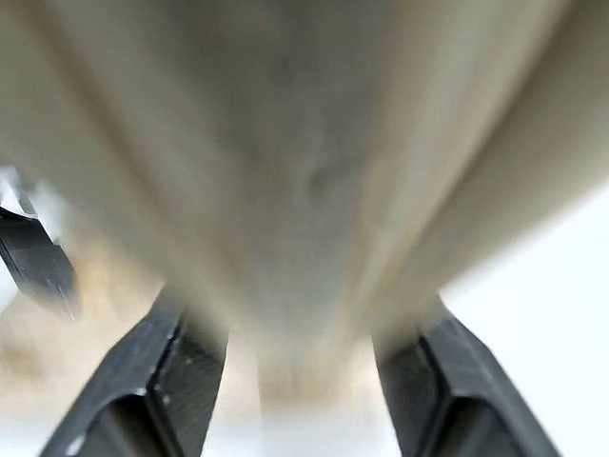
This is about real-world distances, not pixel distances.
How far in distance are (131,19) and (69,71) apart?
0.020 m

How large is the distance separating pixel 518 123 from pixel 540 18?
0.018m

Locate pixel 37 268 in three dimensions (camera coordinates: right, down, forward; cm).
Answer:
(-14.5, 1.2, 15.8)

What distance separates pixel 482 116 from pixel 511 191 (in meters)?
0.021

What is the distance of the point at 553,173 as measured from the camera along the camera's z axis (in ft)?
0.223

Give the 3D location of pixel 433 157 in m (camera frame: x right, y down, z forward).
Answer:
(0.028, -0.019, 0.061)

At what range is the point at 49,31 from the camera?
60 mm

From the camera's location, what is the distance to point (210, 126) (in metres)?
0.065

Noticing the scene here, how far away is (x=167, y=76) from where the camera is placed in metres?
0.062

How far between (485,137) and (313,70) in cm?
3.8

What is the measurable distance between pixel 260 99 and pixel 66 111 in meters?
0.047

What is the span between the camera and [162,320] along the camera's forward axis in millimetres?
62

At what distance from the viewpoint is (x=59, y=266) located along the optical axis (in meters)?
0.164

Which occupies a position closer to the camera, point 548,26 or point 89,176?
point 548,26

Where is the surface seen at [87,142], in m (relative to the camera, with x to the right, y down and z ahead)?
(-0.052, -0.025, 0.070)

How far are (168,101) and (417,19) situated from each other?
2.07 inches

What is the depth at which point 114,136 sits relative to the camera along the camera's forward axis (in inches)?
2.69

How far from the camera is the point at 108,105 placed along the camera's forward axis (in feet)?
0.215

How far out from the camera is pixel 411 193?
2.51 inches
